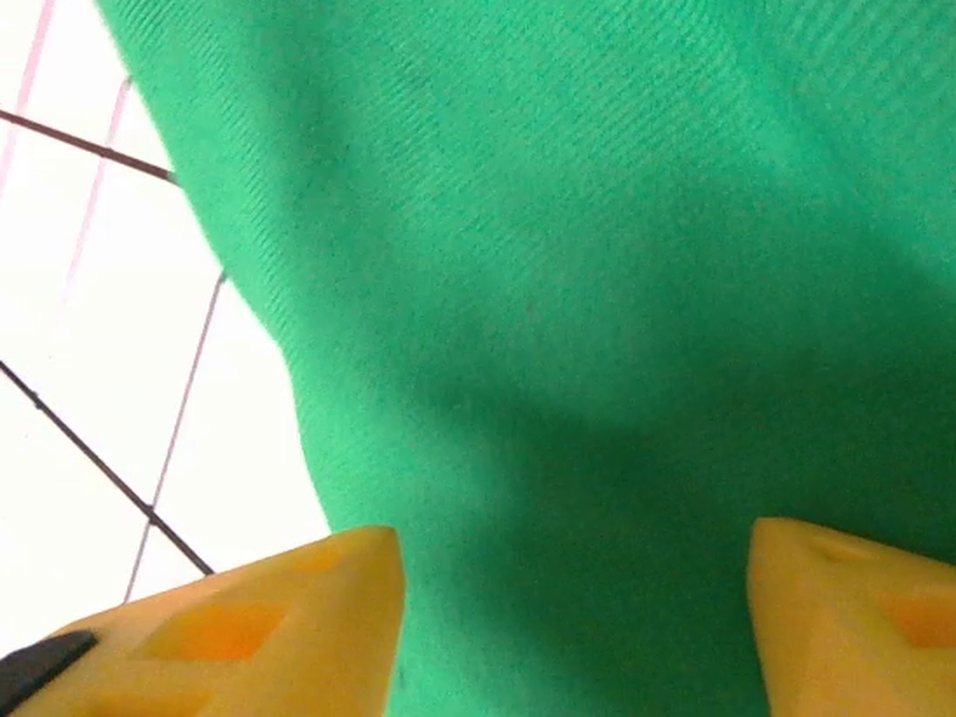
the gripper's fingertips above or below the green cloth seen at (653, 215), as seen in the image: Below.
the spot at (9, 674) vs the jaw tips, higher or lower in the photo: Lower.
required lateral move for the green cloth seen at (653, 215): Right.
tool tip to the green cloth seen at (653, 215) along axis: 2.0 centimeters.
